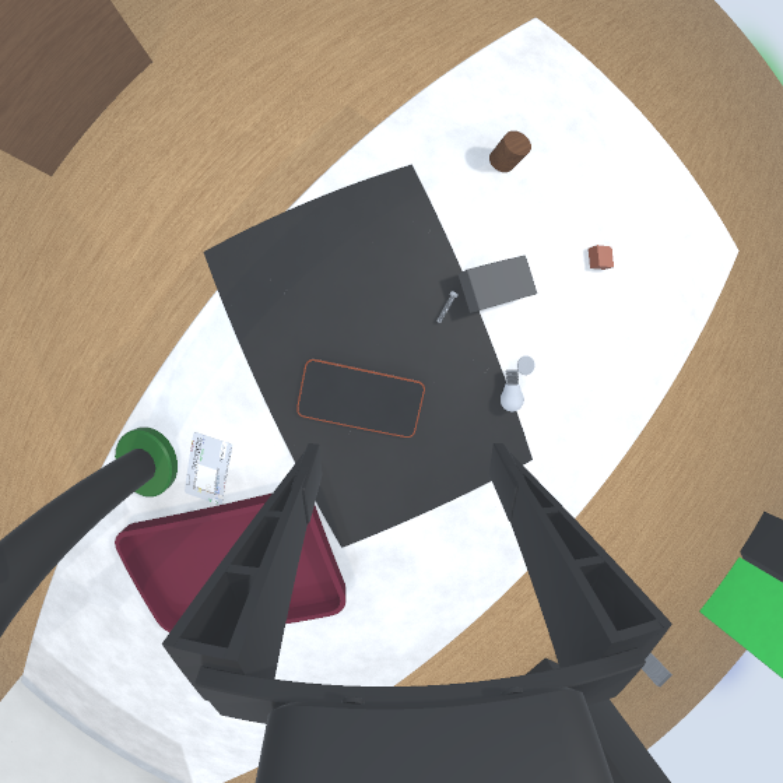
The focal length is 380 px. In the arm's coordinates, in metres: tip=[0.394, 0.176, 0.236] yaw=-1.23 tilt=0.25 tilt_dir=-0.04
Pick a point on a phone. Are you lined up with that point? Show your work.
Phone: pixel (360, 399)
Spot straight below the gripper: (373, 392)
Gap right in the image ≈ -0.016 m
Gap up in the image ≈ -0.008 m
Image right, in the arm's axes = (cos(yaw), sin(yaw)) = (cos(-1.23), sin(-1.23)) = (0.334, -0.942)
Image up, in the arm's axes = (-sin(yaw), cos(yaw)) = (0.942, 0.334)
Move = gap right × image right + gap up × image up = -0.016 × (0.334, -0.942) + (-0.008) × (0.942, 0.334) = (-0.013, 0.012) m
Target = tip + move = (0.394, 0.176) + (-0.013, 0.012) = (0.381, 0.188) m
Distance to move = √((-0.013)² + 0.012²) = 0.018 m
Lined up (within 0.02 m)? 0.018 < 0.02, so yes
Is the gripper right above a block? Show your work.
Block: pixel (497, 283)
Spot straight below the gripper: (373, 392)
Gap right in the image ≈ 0.137 m
Gap up in the image ≈ 0.125 m
Image right, in the arm's axes = (cos(yaw), sin(yaw)) = (cos(-1.23), sin(-1.23)) = (0.334, -0.942)
Image up, in the arm's axes = (-sin(yaw), cos(yaw)) = (0.942, 0.334)
Move = gap right × image right + gap up × image up = 0.137 × (0.334, -0.942) + 0.125 × (0.942, 0.334) = (0.164, -0.087) m
Target = tip + move = (0.394, 0.176) + (0.164, -0.087) = (0.558, 0.089) m
Distance to move = √(0.164² + (-0.087)²) = 0.186 m
Lined up (within 0.02 m)? 0.186 ≥ 0.02, so no
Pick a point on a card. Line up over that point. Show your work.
Card: pixel (207, 469)
Spot straight below the gripper: (373, 392)
Gap right in the image ≈ -0.211 m
Gap up in the image ≈ -0.097 m
Image right, in the arm's axes = (cos(yaw), sin(yaw)) = (cos(-1.23), sin(-1.23)) = (0.334, -0.942)
Image up, in the arm's axes = (-sin(yaw), cos(yaw)) = (0.942, 0.334)
Move = gap right × image right + gap up × image up = -0.211 × (0.334, -0.942) + (-0.097) × (0.942, 0.334) = (-0.162, 0.166) m
Target = tip + move = (0.394, 0.176) + (-0.162, 0.166) = (0.232, 0.342) m
Distance to move = √((-0.162)² + 0.166²) = 0.232 m
Lined up already (within 0.02 m)? 0.232 ≥ 0.02, so no
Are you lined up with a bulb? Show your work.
Bulb: pixel (512, 392)
Spot straight below the gripper: (373, 392)
Gap right in the image ≈ 0.163 m
Gap up in the image ≈ 0.001 m
Image right, in the arm's axes = (cos(yaw), sin(yaw)) = (cos(-1.23), sin(-1.23)) = (0.334, -0.942)
Image up, in the arm's axes = (-sin(yaw), cos(yaw)) = (0.942, 0.334)
Move = gap right × image right + gap up × image up = 0.163 × (0.334, -0.942) + 0.001 × (0.942, 0.334) = (0.055, -0.153) m
Target = tip + move = (0.394, 0.176) + (0.055, -0.153) = (0.449, 0.023) m
Distance to move = √(0.055² + (-0.153)²) = 0.163 m
Lined up (within 0.02 m)? 0.163 ≥ 0.02, so no
